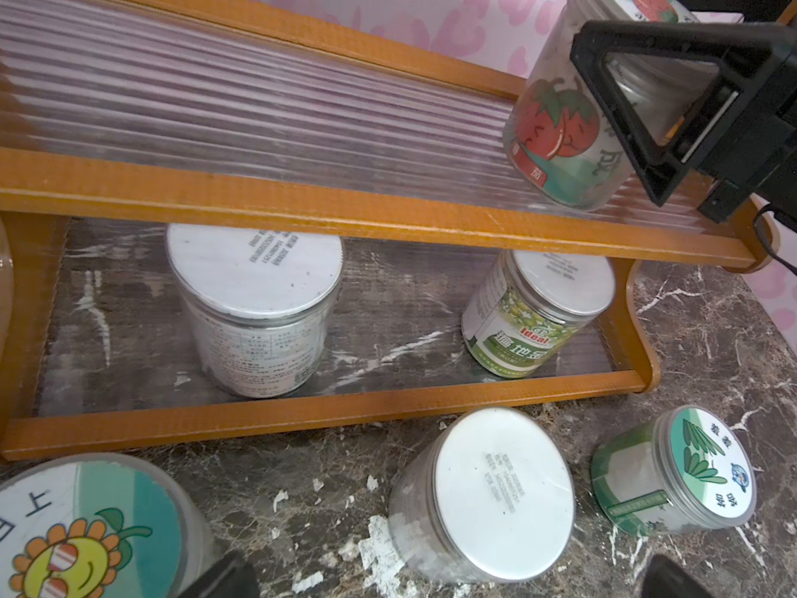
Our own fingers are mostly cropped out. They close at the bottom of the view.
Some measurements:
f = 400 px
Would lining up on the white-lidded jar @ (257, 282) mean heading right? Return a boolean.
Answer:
False
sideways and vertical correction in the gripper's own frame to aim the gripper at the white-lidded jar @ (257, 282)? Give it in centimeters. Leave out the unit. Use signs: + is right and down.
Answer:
[-9.1, -2.7]
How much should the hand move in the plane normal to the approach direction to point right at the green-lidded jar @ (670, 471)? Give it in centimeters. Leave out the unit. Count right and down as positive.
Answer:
[16.1, 11.5]
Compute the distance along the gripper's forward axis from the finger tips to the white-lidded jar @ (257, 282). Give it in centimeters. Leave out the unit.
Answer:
12.5
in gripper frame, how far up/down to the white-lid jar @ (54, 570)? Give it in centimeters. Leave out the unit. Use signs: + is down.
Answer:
4.9
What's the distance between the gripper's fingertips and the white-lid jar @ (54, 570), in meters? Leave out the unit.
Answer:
0.158
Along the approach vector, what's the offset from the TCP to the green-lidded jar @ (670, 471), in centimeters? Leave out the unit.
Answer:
15.4
